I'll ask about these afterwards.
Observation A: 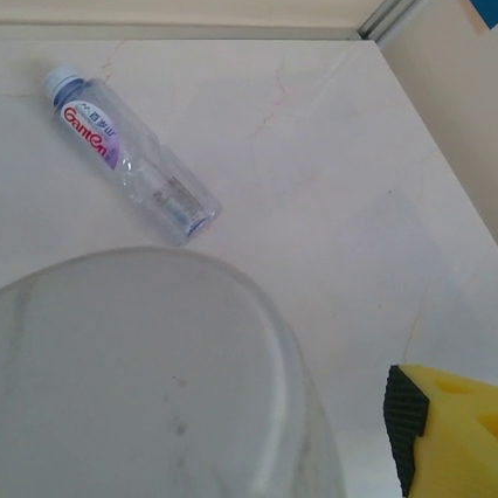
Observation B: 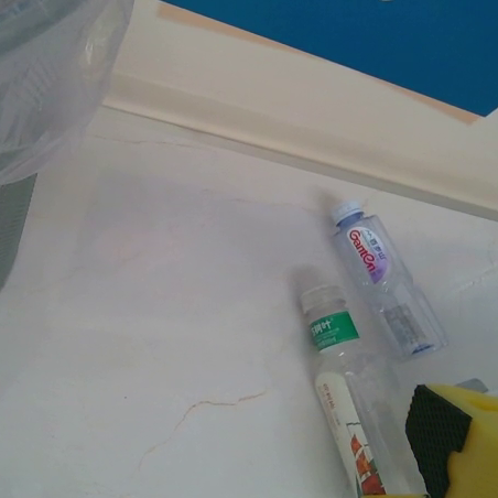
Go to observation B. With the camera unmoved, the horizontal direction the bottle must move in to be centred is left.
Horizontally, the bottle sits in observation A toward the left.
